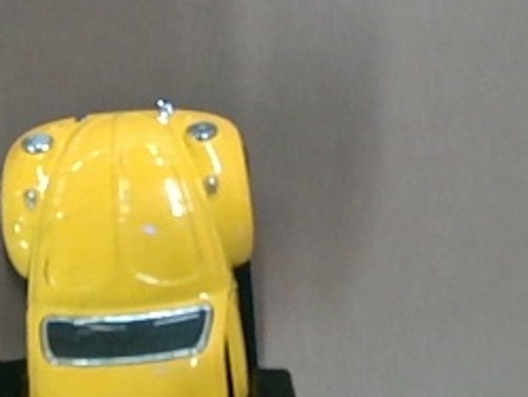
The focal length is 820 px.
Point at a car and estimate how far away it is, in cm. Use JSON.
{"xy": [126, 204], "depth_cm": 13.6}
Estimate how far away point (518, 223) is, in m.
0.17
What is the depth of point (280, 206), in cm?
17.1
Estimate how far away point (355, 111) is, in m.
0.17
